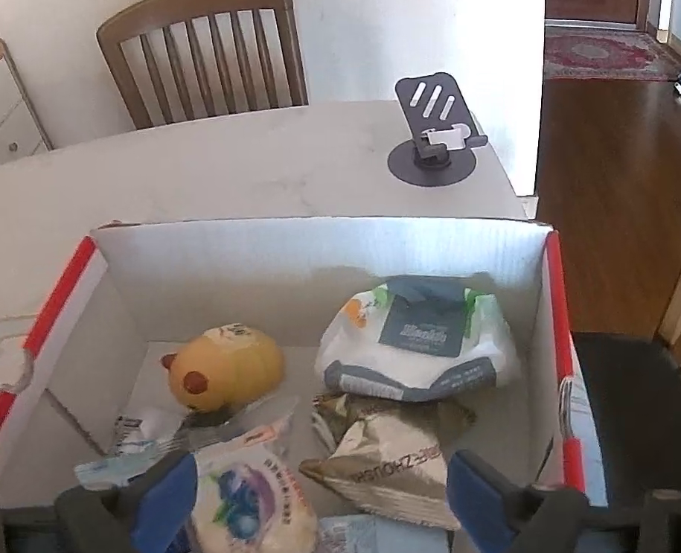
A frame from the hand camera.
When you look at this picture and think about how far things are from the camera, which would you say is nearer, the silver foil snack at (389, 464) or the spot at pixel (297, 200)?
Should be the silver foil snack at (389, 464).
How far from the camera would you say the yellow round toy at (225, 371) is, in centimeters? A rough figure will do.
Around 30 centimeters.
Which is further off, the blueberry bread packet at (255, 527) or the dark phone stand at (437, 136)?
The dark phone stand is the more distant one.
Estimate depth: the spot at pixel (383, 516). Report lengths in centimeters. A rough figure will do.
26 centimeters from the camera.
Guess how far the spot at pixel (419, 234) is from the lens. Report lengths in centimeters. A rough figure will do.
Estimated at 30 centimeters.
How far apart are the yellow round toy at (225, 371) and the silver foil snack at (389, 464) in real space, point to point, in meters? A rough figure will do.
0.10 meters
